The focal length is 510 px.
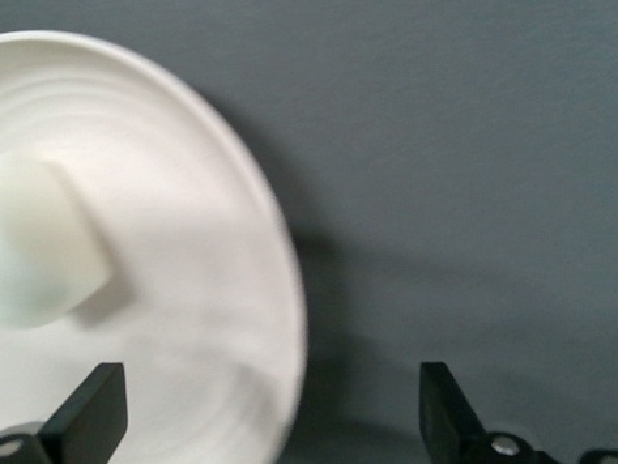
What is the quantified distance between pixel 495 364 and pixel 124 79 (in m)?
0.166

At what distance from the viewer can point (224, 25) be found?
182 mm

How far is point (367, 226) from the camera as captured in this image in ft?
0.599

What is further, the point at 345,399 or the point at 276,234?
the point at 345,399

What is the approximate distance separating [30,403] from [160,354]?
0.070 metres

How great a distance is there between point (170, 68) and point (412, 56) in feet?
0.298

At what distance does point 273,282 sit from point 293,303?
13mm

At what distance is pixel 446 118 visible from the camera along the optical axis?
6.67 inches

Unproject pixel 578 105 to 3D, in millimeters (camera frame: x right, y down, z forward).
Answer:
(85, -40, 160)

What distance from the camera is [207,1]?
181mm

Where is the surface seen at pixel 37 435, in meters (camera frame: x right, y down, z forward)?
(-0.063, 0.047, 0.117)

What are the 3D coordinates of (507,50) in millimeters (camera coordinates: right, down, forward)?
(64, -59, 161)

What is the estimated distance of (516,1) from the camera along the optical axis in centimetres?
15.8

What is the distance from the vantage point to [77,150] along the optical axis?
199 millimetres

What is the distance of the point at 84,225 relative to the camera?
201mm

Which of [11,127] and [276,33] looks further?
[11,127]

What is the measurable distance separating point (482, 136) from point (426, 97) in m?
0.023

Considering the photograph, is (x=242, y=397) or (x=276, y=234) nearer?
(x=276, y=234)

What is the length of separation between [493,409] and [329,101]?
124 mm

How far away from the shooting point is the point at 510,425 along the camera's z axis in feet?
0.601

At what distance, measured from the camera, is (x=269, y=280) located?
0.587ft
